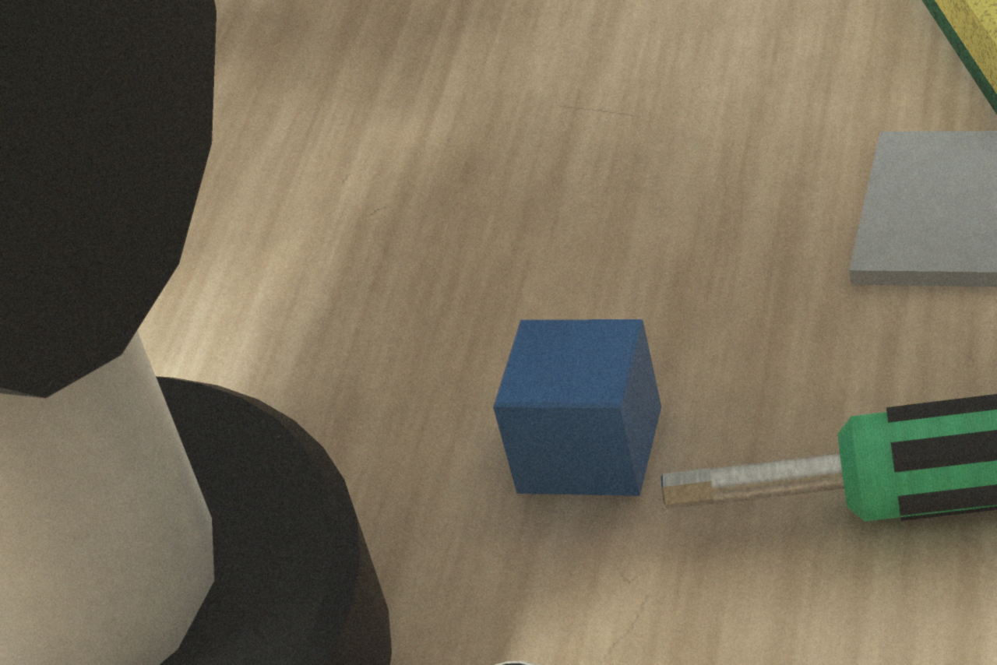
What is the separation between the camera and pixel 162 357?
563mm

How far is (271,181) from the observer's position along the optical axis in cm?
60.7

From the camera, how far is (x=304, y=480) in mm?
470

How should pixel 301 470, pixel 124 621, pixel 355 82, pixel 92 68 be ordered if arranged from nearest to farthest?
pixel 92 68, pixel 124 621, pixel 301 470, pixel 355 82

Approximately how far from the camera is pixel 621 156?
58.6 cm

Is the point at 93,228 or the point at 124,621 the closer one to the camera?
the point at 93,228

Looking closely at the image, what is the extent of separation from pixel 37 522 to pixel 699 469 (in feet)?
0.46

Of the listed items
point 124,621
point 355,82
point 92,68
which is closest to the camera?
point 92,68

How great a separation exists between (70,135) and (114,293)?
2.9 centimetres

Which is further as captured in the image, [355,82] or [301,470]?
[355,82]

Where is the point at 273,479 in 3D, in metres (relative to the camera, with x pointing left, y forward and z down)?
(0.044, 0.472, 0.029)

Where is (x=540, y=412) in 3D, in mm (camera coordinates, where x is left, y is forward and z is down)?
(-9, 487, 16)

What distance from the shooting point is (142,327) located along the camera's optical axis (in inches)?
22.57

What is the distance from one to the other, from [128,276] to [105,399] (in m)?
0.04

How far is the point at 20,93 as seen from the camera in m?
0.35

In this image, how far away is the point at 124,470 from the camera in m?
0.42

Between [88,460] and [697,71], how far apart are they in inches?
9.71

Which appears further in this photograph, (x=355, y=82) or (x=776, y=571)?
(x=355, y=82)

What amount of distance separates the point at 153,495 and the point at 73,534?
2.1 cm

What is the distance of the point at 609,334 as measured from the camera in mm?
497

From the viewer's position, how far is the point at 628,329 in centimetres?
49.7

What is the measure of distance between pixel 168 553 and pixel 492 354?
0.408ft

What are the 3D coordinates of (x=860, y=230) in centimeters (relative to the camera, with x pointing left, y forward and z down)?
(-8.1, 54.1, -2.3)
